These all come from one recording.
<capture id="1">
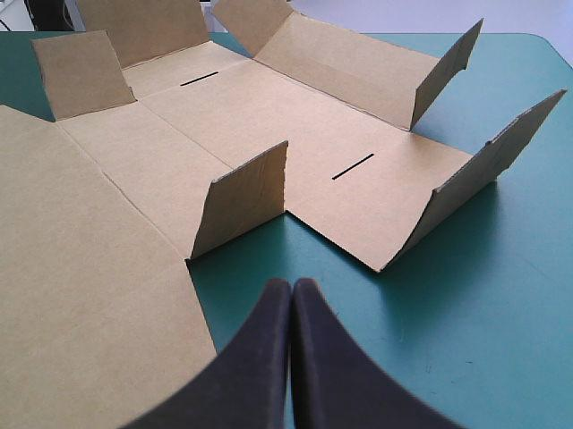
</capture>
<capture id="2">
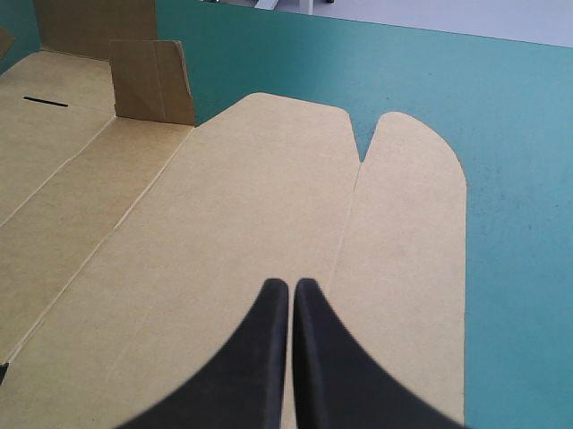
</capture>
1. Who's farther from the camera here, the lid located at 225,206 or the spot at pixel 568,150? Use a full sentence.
Between the spot at pixel 568,150 and the lid located at 225,206, the one that lies farther from the camera is the spot at pixel 568,150.
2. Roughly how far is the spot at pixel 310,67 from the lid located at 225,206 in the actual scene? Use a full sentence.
distance from the spot at pixel 310,67 to the lid located at 225,206 is roughly 27.7 centimetres
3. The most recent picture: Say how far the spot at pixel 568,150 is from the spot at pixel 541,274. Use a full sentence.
The distance of the spot at pixel 568,150 from the spot at pixel 541,274 is about 18.8 centimetres.
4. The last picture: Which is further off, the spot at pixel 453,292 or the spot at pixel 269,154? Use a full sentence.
Given the spot at pixel 453,292 and the spot at pixel 269,154, the farther one from the lens is the spot at pixel 269,154.
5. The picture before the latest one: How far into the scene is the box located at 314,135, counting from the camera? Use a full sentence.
The distance from the camera to the box located at 314,135 is 48.8 centimetres.
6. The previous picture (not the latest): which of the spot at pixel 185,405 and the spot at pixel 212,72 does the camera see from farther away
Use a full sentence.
When the spot at pixel 185,405 and the spot at pixel 212,72 are compared by camera distance, the farther is the spot at pixel 212,72.
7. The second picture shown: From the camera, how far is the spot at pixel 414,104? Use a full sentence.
The estimated depth of the spot at pixel 414,104 from the camera is 53.1 centimetres.
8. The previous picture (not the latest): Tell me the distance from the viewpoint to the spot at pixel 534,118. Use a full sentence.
The spot at pixel 534,118 sits 33.9 centimetres from the camera.
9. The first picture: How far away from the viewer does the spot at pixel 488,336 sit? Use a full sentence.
From the lens, the spot at pixel 488,336 is about 29.4 centimetres away.
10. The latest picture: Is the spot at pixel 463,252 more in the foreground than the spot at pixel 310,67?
yes
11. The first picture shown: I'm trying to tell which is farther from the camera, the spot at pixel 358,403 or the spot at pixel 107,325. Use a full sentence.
Checking the spot at pixel 358,403 against the spot at pixel 107,325, the farther from the camera turns out to be the spot at pixel 107,325.
